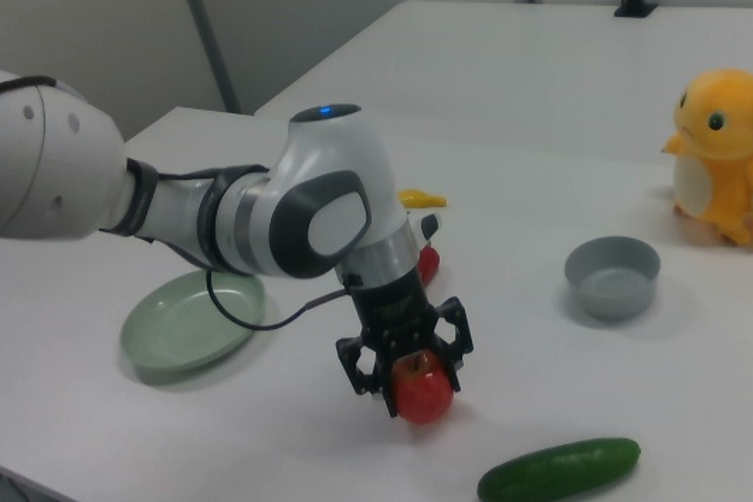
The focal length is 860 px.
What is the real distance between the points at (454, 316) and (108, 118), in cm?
43.2
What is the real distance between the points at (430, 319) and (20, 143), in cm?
47.4
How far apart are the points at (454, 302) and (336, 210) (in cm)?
22.2
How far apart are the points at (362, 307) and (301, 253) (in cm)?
15.1
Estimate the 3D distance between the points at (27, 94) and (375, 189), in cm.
33.1
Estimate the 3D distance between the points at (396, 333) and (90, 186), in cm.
40.5
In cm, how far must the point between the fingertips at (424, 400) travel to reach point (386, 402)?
4.6
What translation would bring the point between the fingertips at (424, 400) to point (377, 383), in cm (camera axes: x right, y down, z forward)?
-4.8, -2.7, -3.7
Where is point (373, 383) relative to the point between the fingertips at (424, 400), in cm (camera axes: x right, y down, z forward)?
-5.3, -2.6, -3.2
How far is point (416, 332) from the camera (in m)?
0.896
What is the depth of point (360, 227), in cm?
77.8
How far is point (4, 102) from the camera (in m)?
0.535
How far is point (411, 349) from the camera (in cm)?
91.2
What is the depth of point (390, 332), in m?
0.898
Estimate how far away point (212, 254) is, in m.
0.785
